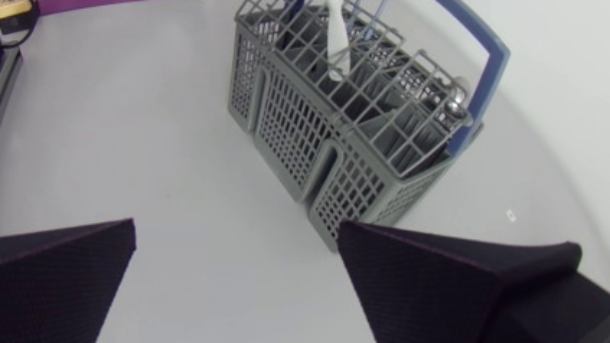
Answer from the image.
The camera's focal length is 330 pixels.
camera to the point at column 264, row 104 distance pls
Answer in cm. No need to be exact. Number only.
29
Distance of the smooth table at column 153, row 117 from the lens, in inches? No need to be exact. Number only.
13
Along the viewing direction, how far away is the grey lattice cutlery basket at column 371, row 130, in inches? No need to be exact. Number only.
9
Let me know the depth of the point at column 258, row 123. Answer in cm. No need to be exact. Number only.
32
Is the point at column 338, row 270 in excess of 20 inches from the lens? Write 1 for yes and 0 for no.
0
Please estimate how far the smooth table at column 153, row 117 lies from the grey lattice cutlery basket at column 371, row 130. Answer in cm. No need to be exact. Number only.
24
